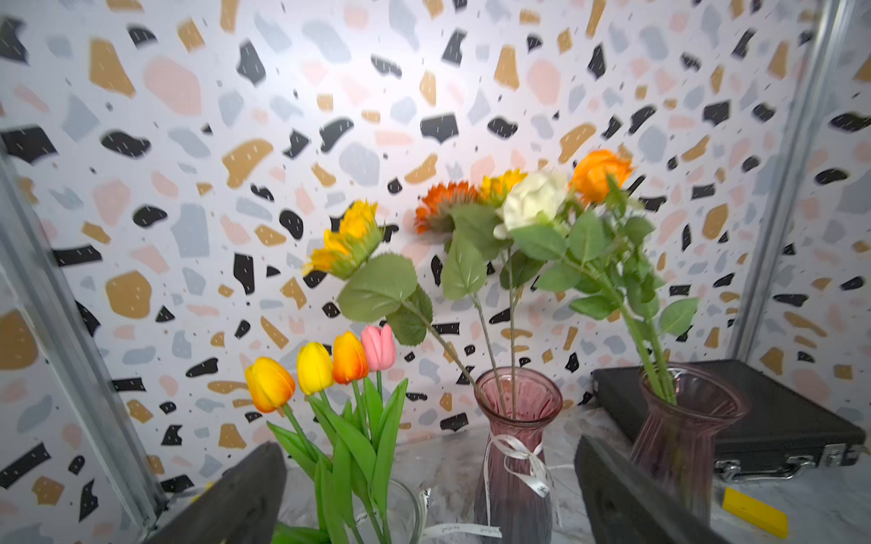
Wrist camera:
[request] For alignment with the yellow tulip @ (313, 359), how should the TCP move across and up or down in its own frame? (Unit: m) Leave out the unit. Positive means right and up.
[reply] [-0.105, -0.093]
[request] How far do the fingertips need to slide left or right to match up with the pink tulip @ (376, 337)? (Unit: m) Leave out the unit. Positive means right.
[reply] -0.051
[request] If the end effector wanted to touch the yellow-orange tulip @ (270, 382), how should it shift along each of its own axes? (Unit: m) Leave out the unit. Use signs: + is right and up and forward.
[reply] [-0.133, -0.096, 0.130]
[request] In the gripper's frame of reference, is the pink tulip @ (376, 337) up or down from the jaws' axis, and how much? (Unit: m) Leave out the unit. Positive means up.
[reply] -0.087
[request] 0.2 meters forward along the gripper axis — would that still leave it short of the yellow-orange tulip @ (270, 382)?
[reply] No
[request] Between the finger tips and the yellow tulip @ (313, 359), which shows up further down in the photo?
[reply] The finger tips
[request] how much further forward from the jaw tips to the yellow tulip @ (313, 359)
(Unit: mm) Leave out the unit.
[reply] 154
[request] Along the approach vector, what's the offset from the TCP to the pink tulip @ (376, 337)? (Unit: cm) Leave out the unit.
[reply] 17.6
